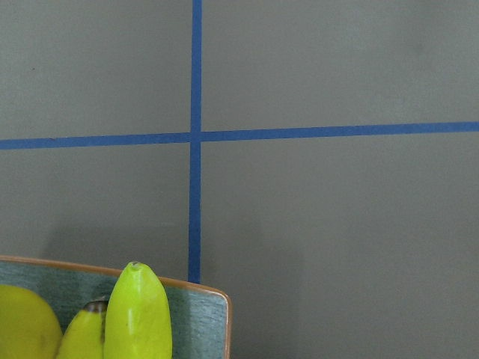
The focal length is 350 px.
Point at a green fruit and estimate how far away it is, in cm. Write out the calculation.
Pixel: (138, 321)
Edges: (108, 310), (168, 310)
Size in the image = 168 - 108 = 60 px
True size ≈ 3.6 cm
Distance from the camera = focal length * true size / size in the image = 350 * 3.6 / 60 = 21.0 cm
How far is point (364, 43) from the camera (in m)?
0.352
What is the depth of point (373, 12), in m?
0.363
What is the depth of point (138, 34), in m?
0.361
